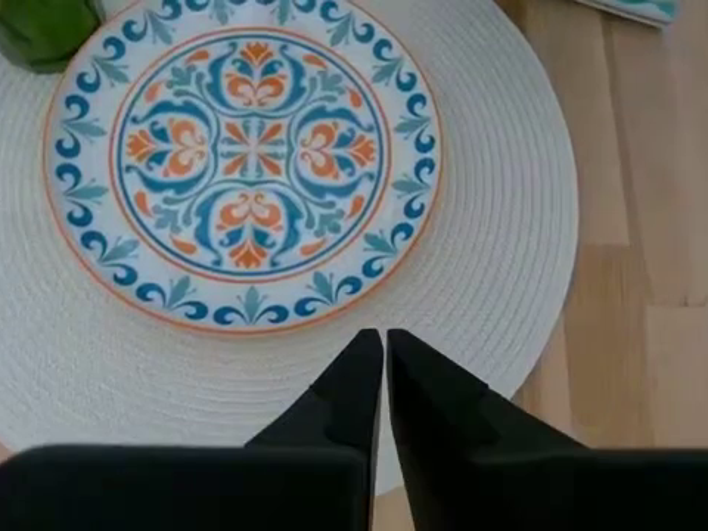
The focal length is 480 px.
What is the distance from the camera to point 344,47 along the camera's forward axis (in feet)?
0.910

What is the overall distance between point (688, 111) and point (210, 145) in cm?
29.3

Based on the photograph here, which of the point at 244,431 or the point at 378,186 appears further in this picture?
the point at 378,186

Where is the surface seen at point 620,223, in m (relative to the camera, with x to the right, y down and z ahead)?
(0.155, -0.024, 0.281)

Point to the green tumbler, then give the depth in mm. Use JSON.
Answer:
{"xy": [25, 27], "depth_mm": 237}

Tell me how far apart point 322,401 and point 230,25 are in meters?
0.268

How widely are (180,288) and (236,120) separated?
0.326 ft

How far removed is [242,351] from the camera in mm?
239

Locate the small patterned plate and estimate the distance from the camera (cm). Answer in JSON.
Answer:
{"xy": [247, 157], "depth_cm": 26.1}

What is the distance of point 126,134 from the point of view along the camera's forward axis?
0.837 ft

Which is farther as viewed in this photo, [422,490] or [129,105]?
[129,105]

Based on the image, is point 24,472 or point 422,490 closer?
point 24,472

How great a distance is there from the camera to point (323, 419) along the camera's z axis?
65mm

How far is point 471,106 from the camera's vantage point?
0.286 m

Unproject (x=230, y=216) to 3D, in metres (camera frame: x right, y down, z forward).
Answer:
(-0.065, -0.026, 0.251)

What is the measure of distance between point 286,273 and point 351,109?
102 millimetres

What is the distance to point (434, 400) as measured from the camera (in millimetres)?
72

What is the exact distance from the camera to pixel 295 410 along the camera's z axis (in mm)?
68

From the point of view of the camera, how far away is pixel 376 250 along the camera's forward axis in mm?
247
